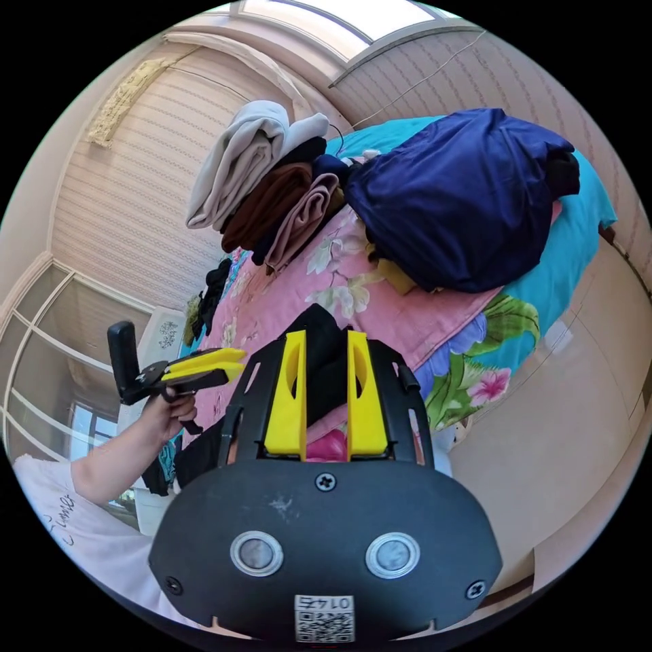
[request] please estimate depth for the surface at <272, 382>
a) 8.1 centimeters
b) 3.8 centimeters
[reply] a) 8.1 centimeters
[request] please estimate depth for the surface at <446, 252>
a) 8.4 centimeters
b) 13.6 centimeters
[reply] b) 13.6 centimeters
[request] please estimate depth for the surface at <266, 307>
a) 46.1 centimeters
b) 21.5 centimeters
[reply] a) 46.1 centimeters
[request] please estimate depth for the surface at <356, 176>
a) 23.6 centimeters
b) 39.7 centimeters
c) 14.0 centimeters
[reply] a) 23.6 centimeters
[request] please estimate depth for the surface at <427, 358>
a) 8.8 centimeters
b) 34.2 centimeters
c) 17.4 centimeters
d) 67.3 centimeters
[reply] c) 17.4 centimeters
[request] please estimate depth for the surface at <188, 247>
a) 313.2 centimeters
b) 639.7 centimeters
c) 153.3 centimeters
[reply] c) 153.3 centimeters
